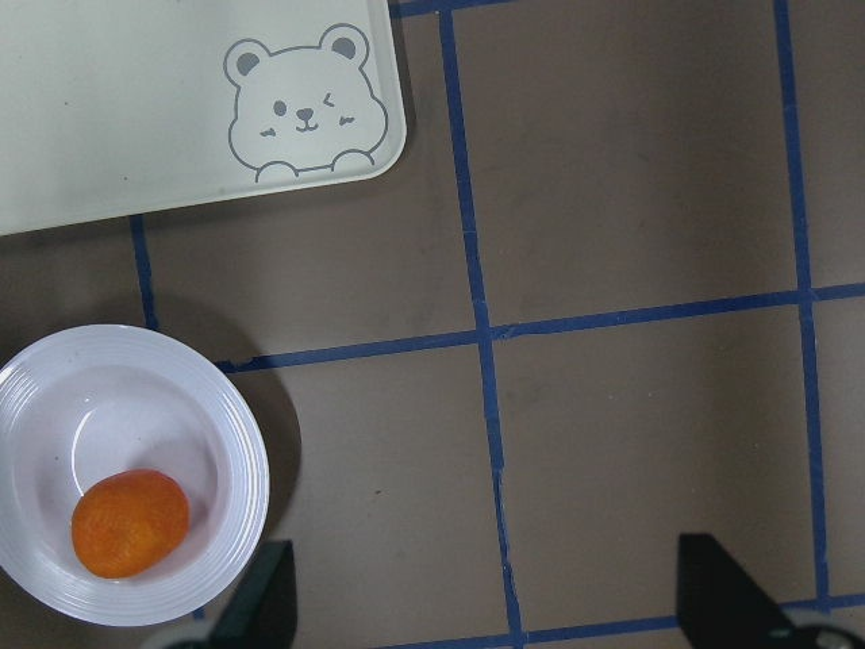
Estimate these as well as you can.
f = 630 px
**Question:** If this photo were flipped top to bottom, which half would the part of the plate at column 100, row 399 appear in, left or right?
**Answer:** left

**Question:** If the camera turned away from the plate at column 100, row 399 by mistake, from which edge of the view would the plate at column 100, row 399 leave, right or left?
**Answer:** left

